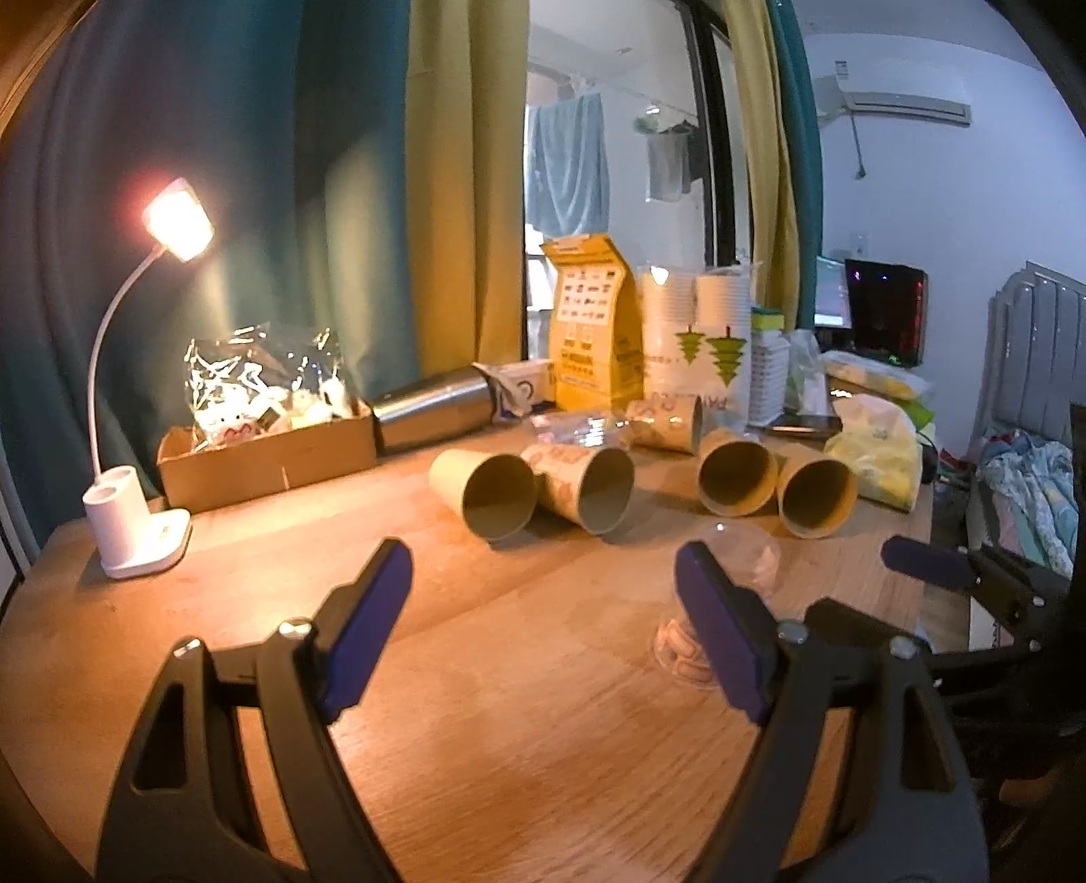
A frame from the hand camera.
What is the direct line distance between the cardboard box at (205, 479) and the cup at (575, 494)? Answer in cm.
37.3 cm

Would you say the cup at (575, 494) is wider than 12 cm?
no

